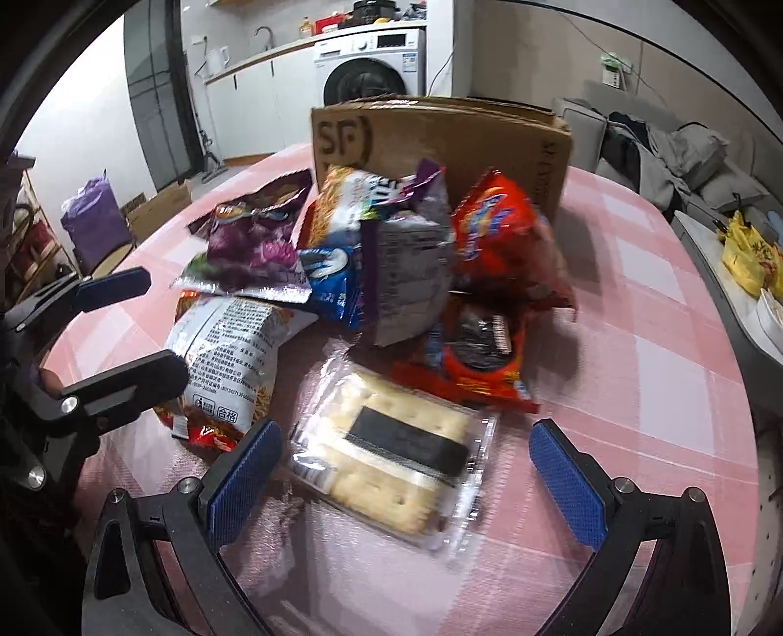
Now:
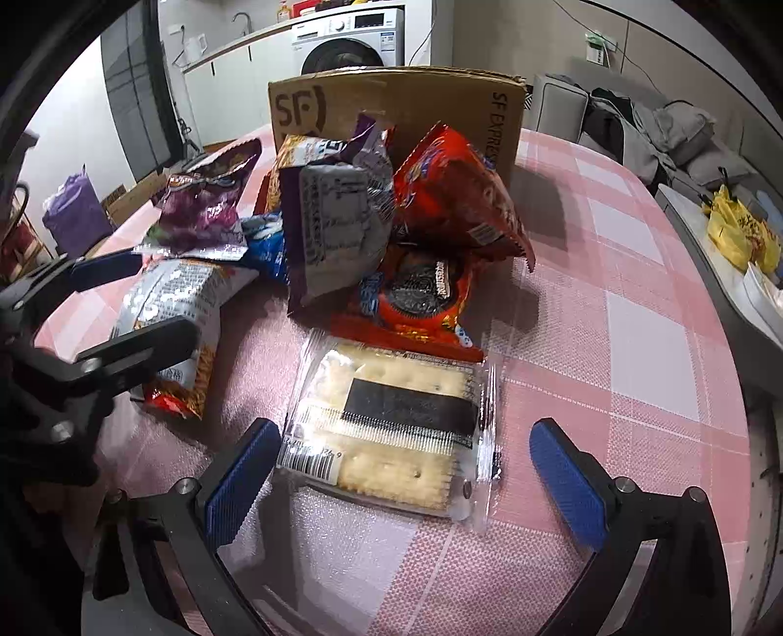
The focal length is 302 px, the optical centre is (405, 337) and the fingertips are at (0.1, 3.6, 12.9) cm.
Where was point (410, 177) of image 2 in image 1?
[473, 231]
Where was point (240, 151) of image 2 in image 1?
[287, 181]
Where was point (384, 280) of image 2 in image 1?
[445, 331]
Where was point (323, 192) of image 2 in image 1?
[401, 248]
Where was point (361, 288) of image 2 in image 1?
[426, 340]
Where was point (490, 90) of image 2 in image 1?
[540, 138]
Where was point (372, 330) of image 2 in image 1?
[433, 380]
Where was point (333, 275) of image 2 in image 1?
[402, 328]
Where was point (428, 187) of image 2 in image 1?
[495, 245]
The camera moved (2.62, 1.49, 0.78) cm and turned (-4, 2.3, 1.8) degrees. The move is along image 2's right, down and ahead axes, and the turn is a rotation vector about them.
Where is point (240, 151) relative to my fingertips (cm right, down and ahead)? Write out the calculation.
Match in image 1: (287, 181)
Lens distortion: too large to triangulate
Depth ≈ 15.1 cm
Right of the camera ≈ -11.1 cm
Down from the camera ≈ -12.6 cm
Offset = (right, down, depth) − fingertips = (-11.1, -12.6, 15.1) − (0.1, 3.6, 12.9) = (-11.2, -16.2, 2.2) cm
Would closing now pinch that exact spot? no
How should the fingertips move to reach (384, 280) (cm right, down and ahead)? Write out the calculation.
Match in image 1: (445, 331)
Lens distortion: small
Without the rotation = (445, 331) rotated by (4, -2.3, -1.8) degrees = (432, 309)
Shift in x = 432 − 384 = 48 px
Pixels from centre = 432 − 405 = 27 px
Depth = (focal length × move right − pixels from centre × move ahead) / shift = (302 × 2.62 − 27 × 0.78) / 48 = (791.24 − 21.06) / 48 = 770.18 / 48 = 16.0 cm
Right of the camera = (x − centre x) × depth / focal length = (384 − 405) × 16.0 / 302 = -1.1 cm
Down from the camera = (y − centre y) × depth / focal length = (280 − 337) × 16.0 / 302 = -3.0 cm
Offset = (right, down, depth) − fingertips = (-1.1, -3.0, 16.0) − (0.1, 3.6, 12.9) = (-1.2, -6.6, 3.1) cm
Would closing now pinch that exact spot? no
